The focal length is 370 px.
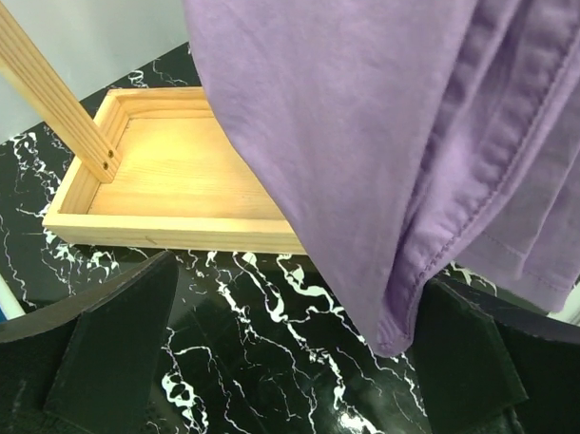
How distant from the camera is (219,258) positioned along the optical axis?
1.464 feet

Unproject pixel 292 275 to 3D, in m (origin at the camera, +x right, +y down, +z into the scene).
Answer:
(0.003, 0.067, 0.423)

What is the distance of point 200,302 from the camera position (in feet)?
1.377

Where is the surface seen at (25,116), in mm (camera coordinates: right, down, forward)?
(-436, -166, 604)

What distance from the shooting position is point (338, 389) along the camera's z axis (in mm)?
356

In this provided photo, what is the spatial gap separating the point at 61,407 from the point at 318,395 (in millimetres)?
321

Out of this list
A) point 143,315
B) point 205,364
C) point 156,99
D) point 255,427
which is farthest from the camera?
point 156,99

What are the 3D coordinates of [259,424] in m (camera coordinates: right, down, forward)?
(-0.029, 0.196, 0.348)

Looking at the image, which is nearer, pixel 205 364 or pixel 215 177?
pixel 205 364

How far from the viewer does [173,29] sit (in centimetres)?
66.5

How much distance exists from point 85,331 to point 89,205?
47.7 centimetres

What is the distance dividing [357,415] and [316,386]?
46 mm

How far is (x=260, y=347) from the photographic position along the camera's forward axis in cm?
38.6

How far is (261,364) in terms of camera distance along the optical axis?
0.377m

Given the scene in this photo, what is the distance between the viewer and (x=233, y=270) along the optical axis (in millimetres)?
436

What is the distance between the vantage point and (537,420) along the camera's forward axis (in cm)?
6.5

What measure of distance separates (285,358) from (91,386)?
31.4cm

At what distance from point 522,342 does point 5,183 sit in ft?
2.254

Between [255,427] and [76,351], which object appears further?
[255,427]

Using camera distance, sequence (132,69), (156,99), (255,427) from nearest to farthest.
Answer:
(255,427), (156,99), (132,69)

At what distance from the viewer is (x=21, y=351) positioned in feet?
0.205

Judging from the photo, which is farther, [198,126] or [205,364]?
[198,126]

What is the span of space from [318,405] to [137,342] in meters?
0.290
